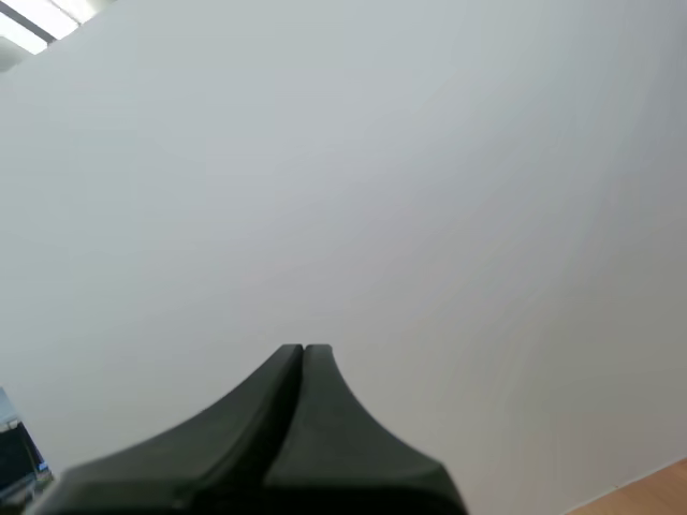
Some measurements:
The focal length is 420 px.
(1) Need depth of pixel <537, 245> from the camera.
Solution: Looks like 46.0 centimetres.
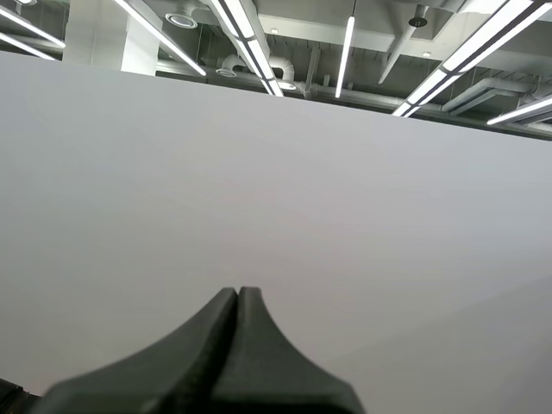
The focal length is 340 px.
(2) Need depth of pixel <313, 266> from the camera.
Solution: Looks like 58.7 centimetres.
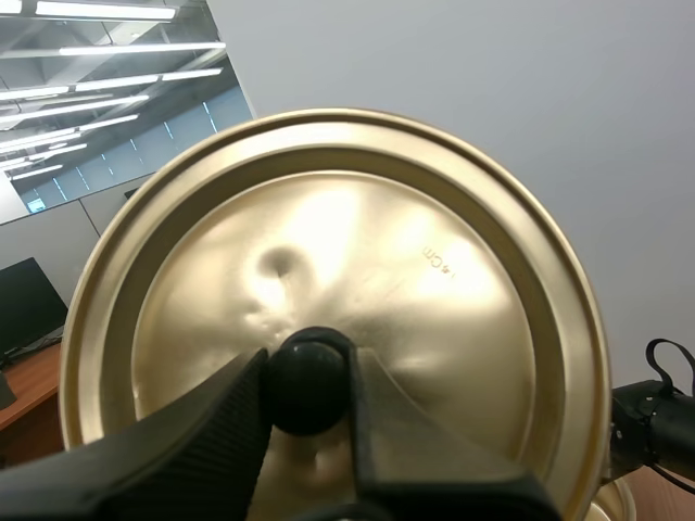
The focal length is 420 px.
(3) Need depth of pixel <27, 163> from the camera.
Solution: Looks like 408.3 centimetres.
